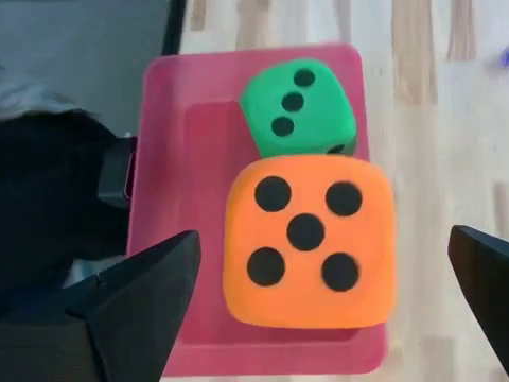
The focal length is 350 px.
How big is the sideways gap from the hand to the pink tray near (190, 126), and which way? 12 cm left.
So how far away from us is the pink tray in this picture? 35 cm.
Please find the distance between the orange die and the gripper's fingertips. 5 cm.
